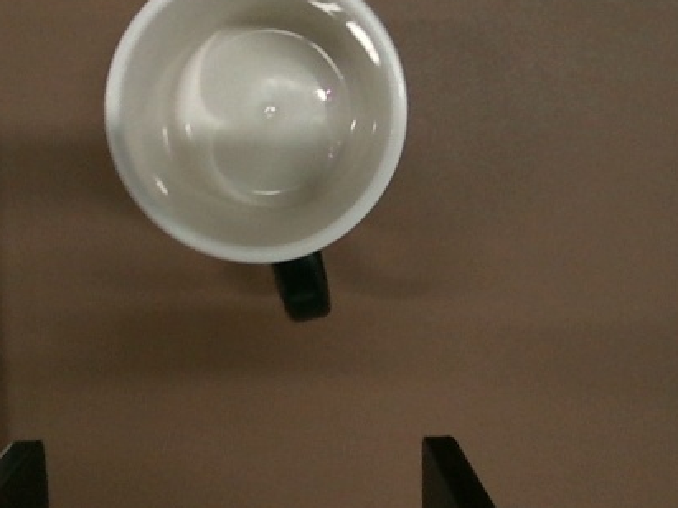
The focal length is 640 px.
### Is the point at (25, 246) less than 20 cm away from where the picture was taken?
No.

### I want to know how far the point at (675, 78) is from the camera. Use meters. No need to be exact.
It's 0.28 m away.

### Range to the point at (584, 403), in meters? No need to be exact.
I'd estimate 0.32 m.

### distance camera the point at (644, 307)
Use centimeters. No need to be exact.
I'd estimate 31 cm.

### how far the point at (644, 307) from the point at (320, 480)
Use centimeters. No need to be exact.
I'd say 17 cm.

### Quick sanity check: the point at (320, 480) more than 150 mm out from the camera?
Yes.

